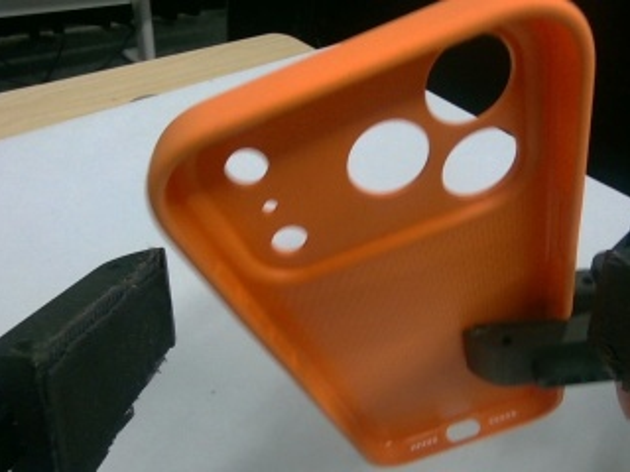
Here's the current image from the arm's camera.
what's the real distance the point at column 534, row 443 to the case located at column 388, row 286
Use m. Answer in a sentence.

distance from the point at column 534, row 443 to the case located at column 388, row 286 is roughly 0.167 m

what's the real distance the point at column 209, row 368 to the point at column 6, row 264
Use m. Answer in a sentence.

distance from the point at column 209, row 368 to the point at column 6, row 264 is roughly 0.127 m

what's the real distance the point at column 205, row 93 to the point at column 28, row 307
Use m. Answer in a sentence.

distance from the point at column 205, row 93 to the point at column 28, row 307 is roughly 0.238 m

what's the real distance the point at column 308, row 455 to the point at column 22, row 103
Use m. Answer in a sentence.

distance from the point at column 308, row 455 to the point at column 22, row 103 is roughly 0.372 m

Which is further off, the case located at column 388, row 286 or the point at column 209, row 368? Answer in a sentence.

For the case located at column 388, row 286 versus the point at column 209, row 368, the deeper object is the point at column 209, row 368.

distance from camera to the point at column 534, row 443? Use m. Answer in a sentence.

Relative to the camera, the point at column 534, row 443 sits at a depth of 0.211 m.

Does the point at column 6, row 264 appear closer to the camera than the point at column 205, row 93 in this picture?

Yes.

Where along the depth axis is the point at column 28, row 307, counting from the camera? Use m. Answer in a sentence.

The point at column 28, row 307 has a depth from the camera of 0.224 m.

